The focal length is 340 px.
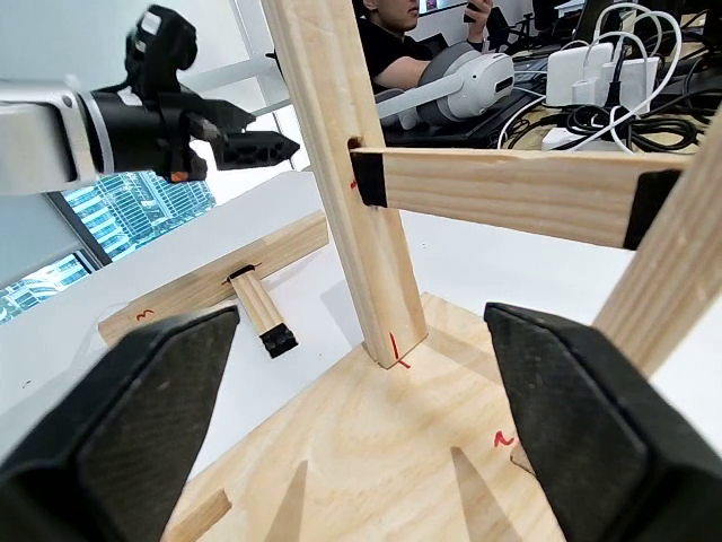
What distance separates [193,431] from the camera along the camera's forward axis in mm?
76

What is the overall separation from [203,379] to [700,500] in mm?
89

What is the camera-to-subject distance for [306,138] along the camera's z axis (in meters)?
0.160

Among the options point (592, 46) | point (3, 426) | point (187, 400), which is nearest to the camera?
point (187, 400)

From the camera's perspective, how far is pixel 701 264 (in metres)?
0.074

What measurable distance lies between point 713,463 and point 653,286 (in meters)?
0.053

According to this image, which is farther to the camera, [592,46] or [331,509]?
[592,46]

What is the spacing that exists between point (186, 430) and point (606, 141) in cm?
49.0

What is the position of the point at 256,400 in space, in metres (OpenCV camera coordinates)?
(-0.073, 0.077, 0.238)

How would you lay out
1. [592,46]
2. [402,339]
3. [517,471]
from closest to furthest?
1. [517,471]
2. [402,339]
3. [592,46]

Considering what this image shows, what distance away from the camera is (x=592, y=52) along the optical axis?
0.444 metres

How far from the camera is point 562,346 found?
0.066m

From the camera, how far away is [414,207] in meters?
0.147

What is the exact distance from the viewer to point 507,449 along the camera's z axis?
15.2 centimetres

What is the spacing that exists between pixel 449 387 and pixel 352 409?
54mm

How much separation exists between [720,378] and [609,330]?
14.1 centimetres

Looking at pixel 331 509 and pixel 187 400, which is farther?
pixel 331 509

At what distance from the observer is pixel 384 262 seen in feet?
0.610

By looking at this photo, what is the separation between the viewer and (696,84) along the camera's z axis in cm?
47.7

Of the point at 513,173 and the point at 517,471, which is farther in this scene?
the point at 517,471

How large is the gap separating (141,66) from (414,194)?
0.214 meters

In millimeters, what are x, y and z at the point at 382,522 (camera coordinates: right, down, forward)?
(9, 96, 143)

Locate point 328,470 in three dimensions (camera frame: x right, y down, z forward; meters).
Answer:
(-0.015, 0.087, 0.165)
